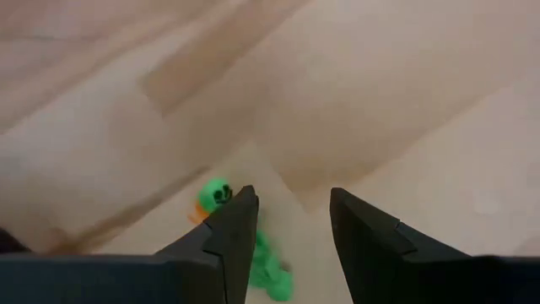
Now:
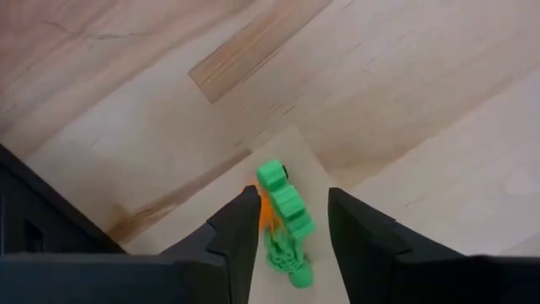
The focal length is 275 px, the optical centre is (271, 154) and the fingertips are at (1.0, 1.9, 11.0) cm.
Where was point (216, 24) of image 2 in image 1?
[168, 29]
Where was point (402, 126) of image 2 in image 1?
[371, 140]
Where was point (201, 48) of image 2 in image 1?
[151, 56]
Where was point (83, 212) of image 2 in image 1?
[17, 236]
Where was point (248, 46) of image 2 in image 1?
[206, 52]
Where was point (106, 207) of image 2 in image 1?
[43, 230]
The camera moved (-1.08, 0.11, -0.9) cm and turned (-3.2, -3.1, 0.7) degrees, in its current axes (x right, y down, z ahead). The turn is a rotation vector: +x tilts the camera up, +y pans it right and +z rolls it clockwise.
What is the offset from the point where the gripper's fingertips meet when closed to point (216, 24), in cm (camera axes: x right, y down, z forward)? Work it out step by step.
In image 1: (168, 29)
Lens distortion: small
Without the rotation = (168, 29) rotated by (3.2, 3.1, -0.7) degrees = (181, 14)
Parallax in x = 181 - 216 = -35 px
Pixels from centre = 181 - 271 = -90 px
Depth = (focal length * move right - pixels from centre * move ahead) / parallax = (275 * (-1.08) - (-90) * (-0.9)) / (-35) = (-297 - 81) / (-35) = -378 / (-35) = 10.8 cm
Right of the camera = (x - centre x) * depth / focal length = (216 - 271) * 10.8 / 275 = -2.2 cm
Down from the camera = (y - centre y) * depth / focal length = (24 - 154) * 10.8 / 275 = -5.1 cm
From the fingertips = (right, down, depth) - fingertips = (-2.2, -5.1, 10.8) - (1.0, 1.9, 11.0) = (-3.2, -7.0, -0.2) cm
Is that point where the fingertips would close? no
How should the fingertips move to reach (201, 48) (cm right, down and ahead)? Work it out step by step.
In image 1: (151, 56)
Lens distortion: small
Without the rotation = (151, 56) rotated by (3.2, 3.1, -0.7) degrees = (165, 42)
Parallax in x = 165 - 201 = -36 px
Pixels from centre = 165 - 271 = -106 px
Depth = (focal length * move right - pixels from centre * move ahead) / parallax = (275 * (-1.08) - (-106) * (-0.9)) / (-36) = (-297 - 95.4) / (-36) = -392.4 / (-36) = 10.9 cm
Right of the camera = (x - centre x) * depth / focal length = (201 - 271) * 10.9 / 275 = -2.8 cm
Down from the camera = (y - centre y) * depth / focal length = (48 - 154) * 10.9 / 275 = -4.2 cm
From the fingertips = (right, down, depth) - fingertips = (-2.8, -4.2, 10.9) - (1.0, 1.9, 11.0) = (-3.8, -6.1, -0.1) cm
Is that point where the fingertips would close? no
